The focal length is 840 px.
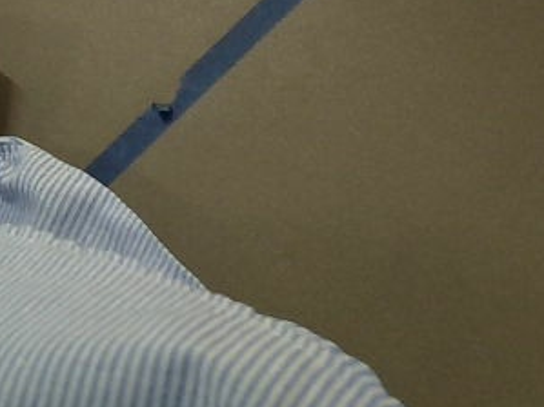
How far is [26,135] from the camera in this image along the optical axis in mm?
264

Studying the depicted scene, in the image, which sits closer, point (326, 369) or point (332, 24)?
point (326, 369)

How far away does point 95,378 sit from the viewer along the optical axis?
16.2 centimetres

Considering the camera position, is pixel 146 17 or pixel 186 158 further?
pixel 146 17

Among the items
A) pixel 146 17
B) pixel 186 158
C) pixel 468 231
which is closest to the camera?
pixel 468 231

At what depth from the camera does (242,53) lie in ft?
0.85

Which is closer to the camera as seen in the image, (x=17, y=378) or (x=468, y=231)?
(x=17, y=378)

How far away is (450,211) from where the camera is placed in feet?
0.76

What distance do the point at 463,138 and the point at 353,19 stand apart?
4.9 cm

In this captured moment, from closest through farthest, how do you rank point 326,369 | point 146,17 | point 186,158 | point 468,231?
point 326,369
point 468,231
point 186,158
point 146,17

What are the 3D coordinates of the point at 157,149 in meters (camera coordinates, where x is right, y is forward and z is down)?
(-0.035, 0.253, -0.016)

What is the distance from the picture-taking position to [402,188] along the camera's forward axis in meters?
0.24

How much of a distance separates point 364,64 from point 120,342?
0.400ft

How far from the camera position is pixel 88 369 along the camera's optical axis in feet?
0.53

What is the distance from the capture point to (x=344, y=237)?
234mm

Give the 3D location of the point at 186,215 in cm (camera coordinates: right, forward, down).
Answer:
(-2.5, 24.4, 0.3)

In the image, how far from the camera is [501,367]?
8.52 inches

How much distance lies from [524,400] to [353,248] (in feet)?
0.18

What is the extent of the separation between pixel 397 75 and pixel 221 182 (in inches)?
2.31

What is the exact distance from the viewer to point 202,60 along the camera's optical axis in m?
0.26

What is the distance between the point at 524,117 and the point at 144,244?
109mm

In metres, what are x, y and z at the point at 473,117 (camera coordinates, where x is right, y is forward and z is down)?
(0.054, 0.239, -0.024)
